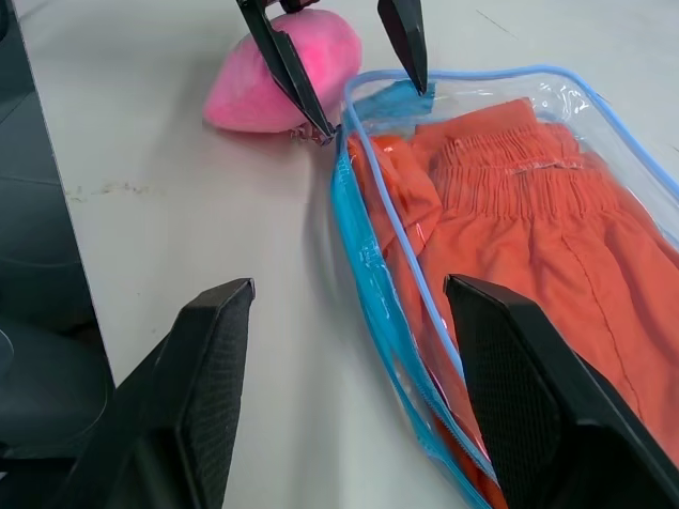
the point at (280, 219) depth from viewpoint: 24 centimetres
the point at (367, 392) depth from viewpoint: 19 centimetres
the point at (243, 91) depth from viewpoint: 23 centimetres
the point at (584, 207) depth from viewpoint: 24 centimetres
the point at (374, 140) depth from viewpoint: 24 centimetres
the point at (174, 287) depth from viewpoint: 21 centimetres
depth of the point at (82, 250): 22 centimetres
